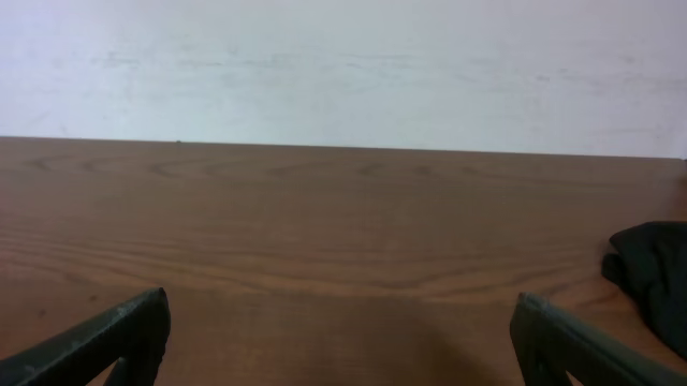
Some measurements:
Should the TCP slide left or right to align with the black garment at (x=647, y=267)?
Right.
Along the gripper's pointing direction, would the black garment lie beyond a 380 millimetres advance? (Y/N)
N.
